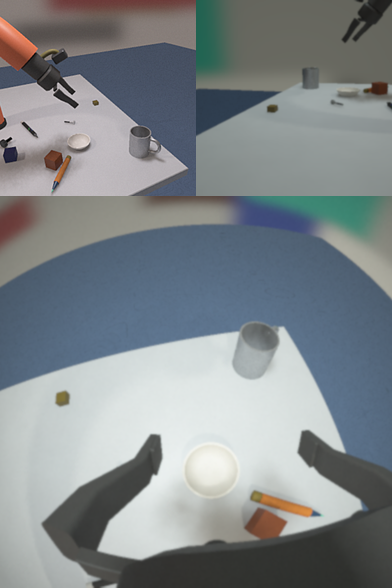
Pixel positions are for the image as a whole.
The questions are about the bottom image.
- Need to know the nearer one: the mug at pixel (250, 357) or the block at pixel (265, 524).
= block
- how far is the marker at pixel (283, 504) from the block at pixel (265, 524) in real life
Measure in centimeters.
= 4.7
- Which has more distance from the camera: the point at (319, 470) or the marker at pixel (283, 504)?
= marker at pixel (283, 504)
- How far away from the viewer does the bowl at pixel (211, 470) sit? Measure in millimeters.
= 273
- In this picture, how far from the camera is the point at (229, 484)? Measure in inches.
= 10.0
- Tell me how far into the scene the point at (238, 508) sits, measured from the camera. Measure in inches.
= 9.8
